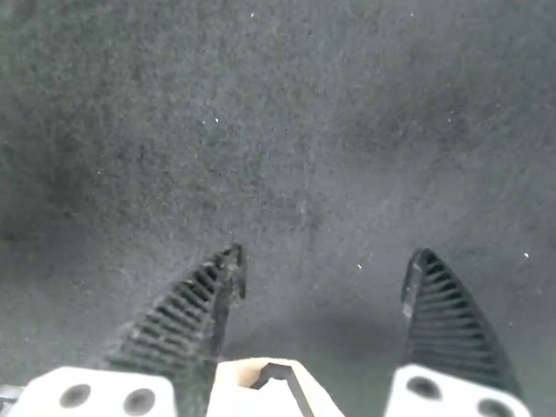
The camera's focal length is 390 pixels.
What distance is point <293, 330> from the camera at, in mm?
Point <293, 330> sits about 207 millimeters away.
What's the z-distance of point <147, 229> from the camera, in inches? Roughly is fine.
About 7 inches from the camera.
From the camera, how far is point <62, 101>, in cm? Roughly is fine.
Around 16 centimeters.
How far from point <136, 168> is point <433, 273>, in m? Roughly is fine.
Roughly 0.13 meters.
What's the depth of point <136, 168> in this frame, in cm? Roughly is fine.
Close to 17 centimeters.
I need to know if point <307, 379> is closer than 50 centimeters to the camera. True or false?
true
